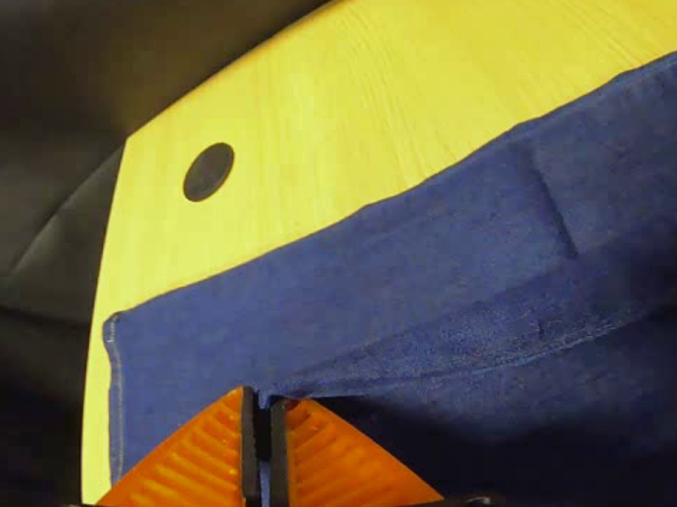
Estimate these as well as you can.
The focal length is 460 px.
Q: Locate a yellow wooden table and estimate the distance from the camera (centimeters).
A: column 438, row 43, 28.4cm
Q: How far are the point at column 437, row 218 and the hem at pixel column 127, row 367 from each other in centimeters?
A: 24.7
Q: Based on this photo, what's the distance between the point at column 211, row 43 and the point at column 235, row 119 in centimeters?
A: 11.0
